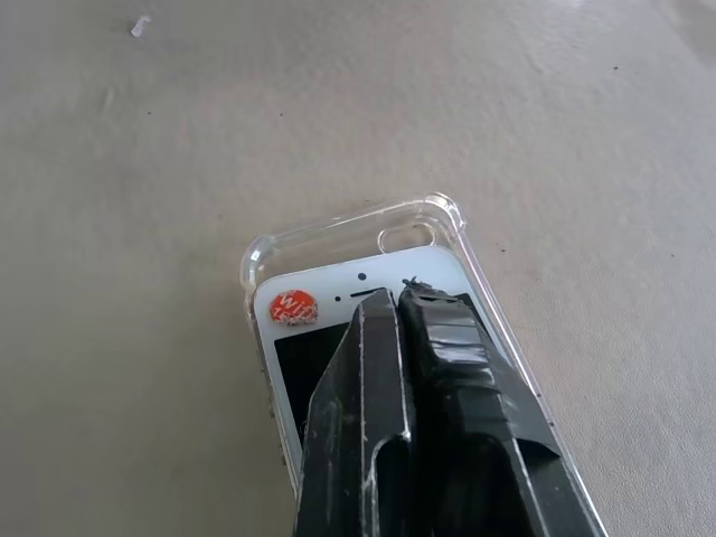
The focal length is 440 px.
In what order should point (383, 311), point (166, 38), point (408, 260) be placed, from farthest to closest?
point (166, 38) → point (408, 260) → point (383, 311)

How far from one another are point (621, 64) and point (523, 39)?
35 mm

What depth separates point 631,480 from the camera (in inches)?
3.77

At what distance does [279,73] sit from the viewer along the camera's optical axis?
145mm

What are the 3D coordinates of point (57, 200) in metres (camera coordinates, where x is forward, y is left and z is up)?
(0.119, 0.080, 0.018)

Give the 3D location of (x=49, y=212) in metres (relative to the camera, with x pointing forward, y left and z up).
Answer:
(0.117, 0.081, 0.015)

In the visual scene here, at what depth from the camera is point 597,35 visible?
157 mm

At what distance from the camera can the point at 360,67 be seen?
147 mm

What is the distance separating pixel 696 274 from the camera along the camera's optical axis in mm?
118

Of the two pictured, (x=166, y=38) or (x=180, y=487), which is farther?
(x=166, y=38)

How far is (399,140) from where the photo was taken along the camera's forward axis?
0.442 feet

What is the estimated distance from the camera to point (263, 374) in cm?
10.6

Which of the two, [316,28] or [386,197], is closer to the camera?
[386,197]

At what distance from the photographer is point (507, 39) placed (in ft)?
0.508

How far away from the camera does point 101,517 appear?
0.287ft

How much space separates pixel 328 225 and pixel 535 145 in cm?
6.9

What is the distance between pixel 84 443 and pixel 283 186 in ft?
0.258

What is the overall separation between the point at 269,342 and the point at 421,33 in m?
0.123

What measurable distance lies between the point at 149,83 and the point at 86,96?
1.9 cm

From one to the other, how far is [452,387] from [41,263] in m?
0.107

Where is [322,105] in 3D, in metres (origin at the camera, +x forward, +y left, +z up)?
(0.140, 0.009, 0.052)

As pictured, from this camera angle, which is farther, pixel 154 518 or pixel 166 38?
pixel 166 38

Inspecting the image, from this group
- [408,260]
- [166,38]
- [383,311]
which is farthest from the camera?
[166,38]
